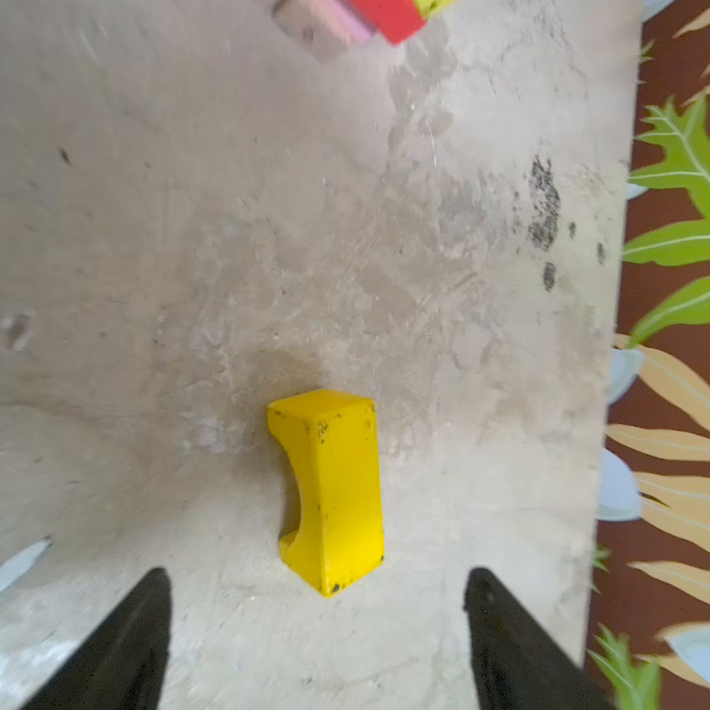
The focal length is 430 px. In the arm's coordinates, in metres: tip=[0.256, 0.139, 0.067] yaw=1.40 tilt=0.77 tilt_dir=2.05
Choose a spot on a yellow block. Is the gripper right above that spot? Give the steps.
Yellow block: at (321, 425)
Where the gripper would land: (204, 508)
Gap right in the image ≈ 0.027 m
Gap up in the image ≈ 0.027 m
Image right, in the arm's axes = (cos(yaw), sin(yaw)) = (cos(1.40), sin(1.40)) = (0.170, 0.985)
Image up, in the arm's axes = (-sin(yaw), cos(yaw)) = (-0.985, 0.170)
Move = gap right × image right + gap up × image up = 0.027 × (0.170, 0.985) + 0.027 × (-0.985, 0.170) = (-0.022, 0.031) m
Goal = tip + move = (0.256, 0.139) + (-0.022, 0.031) = (0.234, 0.170) m
Distance to move = √((-0.022)² + 0.031²) = 0.038 m
Lined up (within 0.02 m)? 0.038 ≥ 0.02, so no
